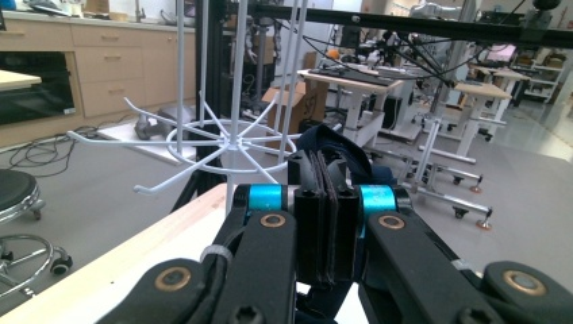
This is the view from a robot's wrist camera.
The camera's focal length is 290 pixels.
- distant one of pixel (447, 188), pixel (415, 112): Pixel (415, 112)
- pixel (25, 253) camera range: 1.08 m
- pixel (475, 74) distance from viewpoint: 4.07 m
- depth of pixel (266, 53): 3.64 m
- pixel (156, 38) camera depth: 2.71 m
